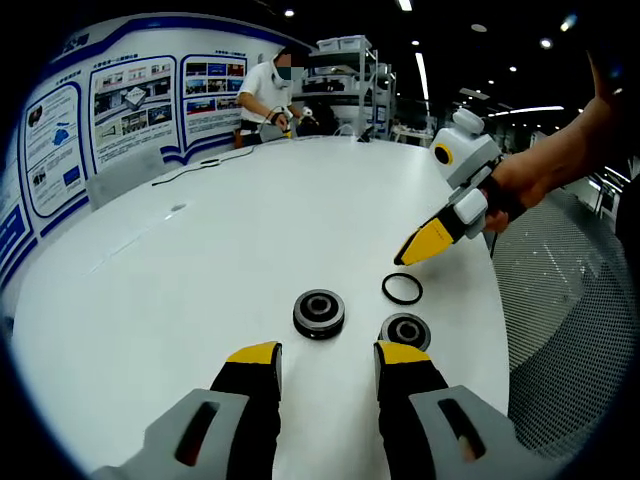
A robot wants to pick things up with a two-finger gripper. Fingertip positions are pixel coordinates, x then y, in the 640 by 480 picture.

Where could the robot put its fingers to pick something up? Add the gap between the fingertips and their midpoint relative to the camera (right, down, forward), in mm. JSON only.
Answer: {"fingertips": [[282, 317], [355, 316]], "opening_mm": 64, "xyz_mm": [-4, 62, 176]}

